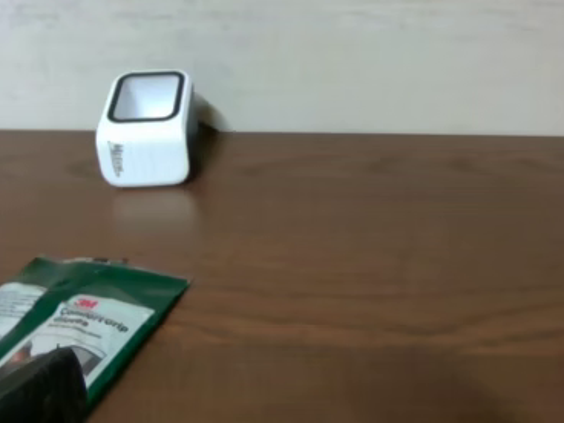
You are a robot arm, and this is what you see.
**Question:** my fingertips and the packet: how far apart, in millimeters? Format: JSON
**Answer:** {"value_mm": 287}

